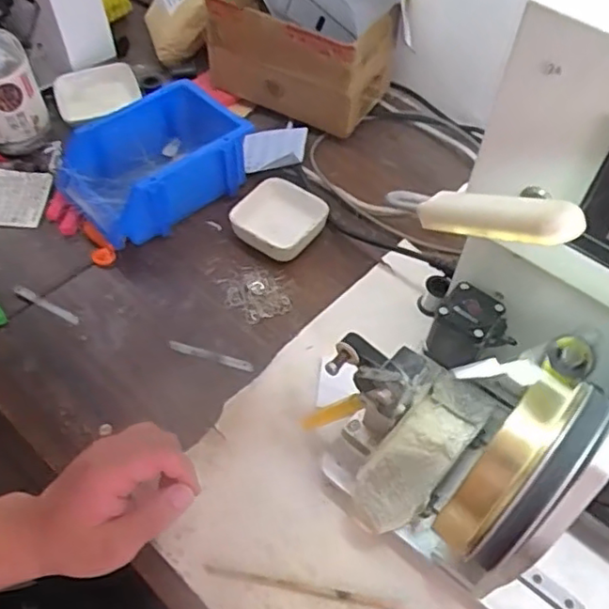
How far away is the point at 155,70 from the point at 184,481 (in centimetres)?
59.3

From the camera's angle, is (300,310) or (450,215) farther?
(300,310)

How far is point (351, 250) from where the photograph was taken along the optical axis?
66.8cm

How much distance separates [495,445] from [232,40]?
0.569 m

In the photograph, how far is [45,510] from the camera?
44.0 centimetres

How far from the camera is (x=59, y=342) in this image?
1.885 ft

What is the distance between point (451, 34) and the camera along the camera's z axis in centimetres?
90.1

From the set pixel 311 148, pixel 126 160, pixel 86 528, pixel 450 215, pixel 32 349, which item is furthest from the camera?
pixel 311 148

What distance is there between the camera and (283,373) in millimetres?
571

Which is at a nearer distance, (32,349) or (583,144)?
(583,144)

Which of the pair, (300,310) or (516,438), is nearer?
(516,438)

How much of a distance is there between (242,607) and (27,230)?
0.442 m

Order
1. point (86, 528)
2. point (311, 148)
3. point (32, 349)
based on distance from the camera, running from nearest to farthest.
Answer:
point (86, 528)
point (32, 349)
point (311, 148)

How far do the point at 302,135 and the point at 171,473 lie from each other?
1.546ft

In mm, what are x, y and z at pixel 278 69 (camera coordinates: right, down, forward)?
(-30, -271, 721)

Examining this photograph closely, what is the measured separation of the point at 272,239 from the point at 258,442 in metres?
0.222

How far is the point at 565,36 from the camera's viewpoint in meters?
0.296

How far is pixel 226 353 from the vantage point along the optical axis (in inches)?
23.20

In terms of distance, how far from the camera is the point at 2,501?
1.491 ft

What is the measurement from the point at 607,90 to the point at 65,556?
1.422ft

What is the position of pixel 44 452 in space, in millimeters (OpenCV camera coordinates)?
(-217, 123, 522)

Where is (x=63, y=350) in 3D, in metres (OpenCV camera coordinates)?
(-0.220, 0.042, 0.570)

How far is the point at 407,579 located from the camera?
1.534 ft
